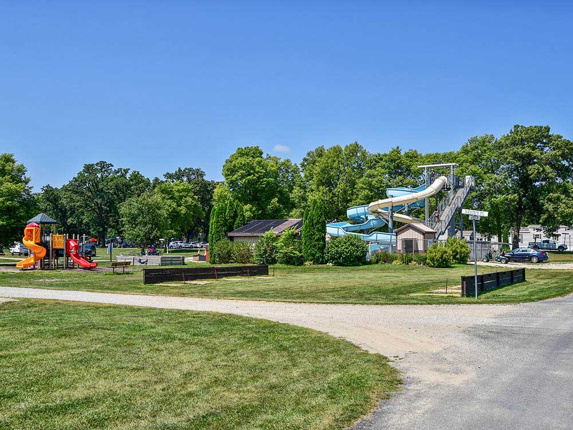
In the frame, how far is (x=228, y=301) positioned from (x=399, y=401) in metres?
11.4

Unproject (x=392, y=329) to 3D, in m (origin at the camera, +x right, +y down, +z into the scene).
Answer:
(2.32, 2.49, 11.93)

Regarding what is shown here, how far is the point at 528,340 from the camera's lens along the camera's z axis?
10500 millimetres

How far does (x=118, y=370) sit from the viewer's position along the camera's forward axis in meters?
8.15

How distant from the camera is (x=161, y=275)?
992 inches

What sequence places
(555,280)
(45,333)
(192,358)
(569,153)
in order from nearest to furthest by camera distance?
(192,358) < (45,333) < (555,280) < (569,153)

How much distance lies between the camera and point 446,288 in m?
20.4

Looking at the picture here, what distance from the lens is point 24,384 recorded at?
740 cm

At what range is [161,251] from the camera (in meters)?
76.2

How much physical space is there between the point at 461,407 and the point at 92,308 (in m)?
11.6

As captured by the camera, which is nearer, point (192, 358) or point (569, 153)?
point (192, 358)

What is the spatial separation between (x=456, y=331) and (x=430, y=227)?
38.2 metres

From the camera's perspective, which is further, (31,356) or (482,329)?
(482,329)

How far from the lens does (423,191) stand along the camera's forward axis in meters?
48.9

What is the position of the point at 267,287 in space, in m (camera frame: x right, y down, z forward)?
(-0.79, 3.07, 23.14)

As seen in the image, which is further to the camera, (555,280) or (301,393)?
(555,280)

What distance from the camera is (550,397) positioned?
681 centimetres

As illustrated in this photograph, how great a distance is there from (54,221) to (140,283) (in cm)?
1832

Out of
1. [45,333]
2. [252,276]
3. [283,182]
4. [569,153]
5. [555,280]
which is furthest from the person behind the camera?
[283,182]

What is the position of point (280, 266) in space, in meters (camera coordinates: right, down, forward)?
(-0.43, 3.67, 38.75)

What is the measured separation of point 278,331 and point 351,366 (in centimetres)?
323

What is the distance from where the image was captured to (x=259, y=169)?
67.9 meters

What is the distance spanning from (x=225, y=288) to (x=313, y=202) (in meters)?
22.1
